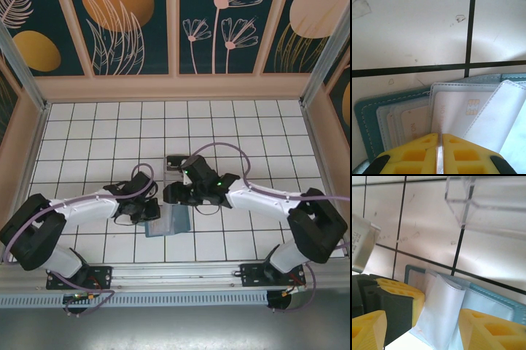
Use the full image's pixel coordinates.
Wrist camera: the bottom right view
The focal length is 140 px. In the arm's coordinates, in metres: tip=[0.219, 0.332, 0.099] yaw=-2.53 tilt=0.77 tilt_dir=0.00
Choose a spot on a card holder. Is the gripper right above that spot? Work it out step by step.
Card holder: at (517, 308)
Going straight down, the gripper lands at: (465, 292)
Error right in the picture ≈ 0.045 m
Error up in the picture ≈ -0.011 m
Picture right, in the arm's axes = (cos(yaw), sin(yaw)) = (cos(-2.53), sin(-2.53)) = (-0.819, -0.574)
Picture up, in the arm's axes = (-sin(yaw), cos(yaw)) = (0.574, -0.819)
Move = error right × picture right + error up × picture up = 0.045 × (-0.819, -0.574) + (-0.011) × (0.574, -0.819) = (-0.043, -0.017) m
Target = tip + move = (0.219, 0.332) + (-0.043, -0.017) = (0.176, 0.315) m
Length of the move = √((-0.043)² + (-0.017)²) = 0.046 m
Lined up (within 0.02 m)? 0.046 ≥ 0.02, so no
